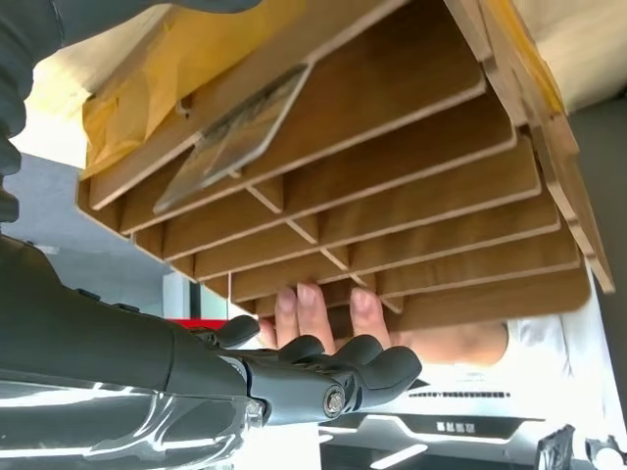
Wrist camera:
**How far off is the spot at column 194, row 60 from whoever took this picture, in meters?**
It's 0.165 m away.

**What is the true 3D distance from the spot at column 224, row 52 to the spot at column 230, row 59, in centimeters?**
I get 0.5 cm.

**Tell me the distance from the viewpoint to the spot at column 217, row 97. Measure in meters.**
0.154 m from the camera.

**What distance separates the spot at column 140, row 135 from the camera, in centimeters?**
That's 19.0 cm.

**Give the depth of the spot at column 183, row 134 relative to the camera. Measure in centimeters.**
It's roughly 16.5 cm from the lens.

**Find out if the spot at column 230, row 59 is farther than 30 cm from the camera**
No.

